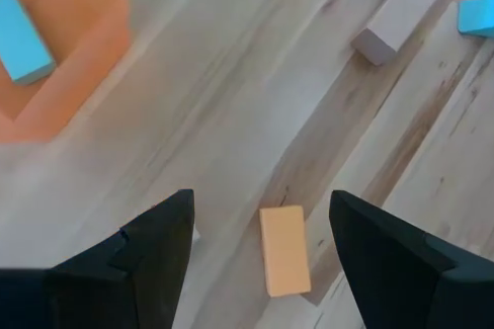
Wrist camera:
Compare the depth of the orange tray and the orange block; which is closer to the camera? the orange tray
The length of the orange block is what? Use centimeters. roughly 6.1 centimeters
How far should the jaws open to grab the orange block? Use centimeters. roughly 3.2 centimeters
